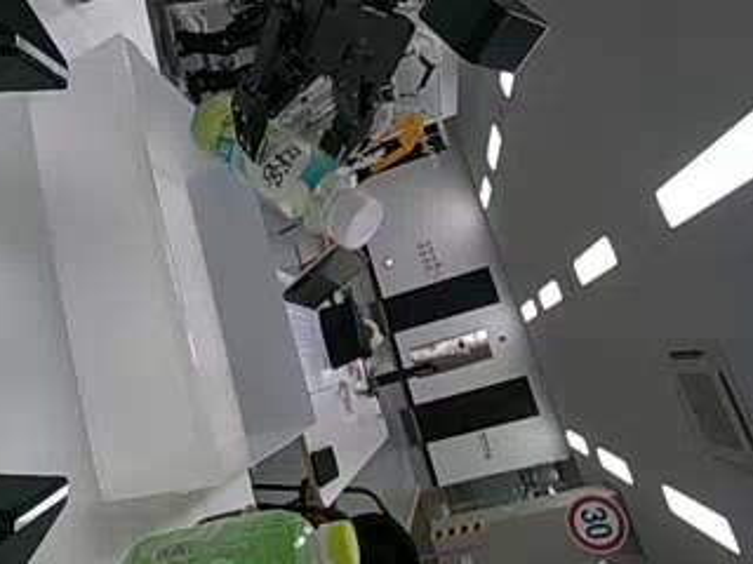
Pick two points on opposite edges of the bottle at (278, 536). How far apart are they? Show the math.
True size ≈ 14.4 cm
Edge pixels: (151, 536), (354, 536)
Size in pixels = 354 - 151 = 203 px
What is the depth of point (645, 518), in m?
5.92
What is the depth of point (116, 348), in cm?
34.4
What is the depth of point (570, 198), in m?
5.21
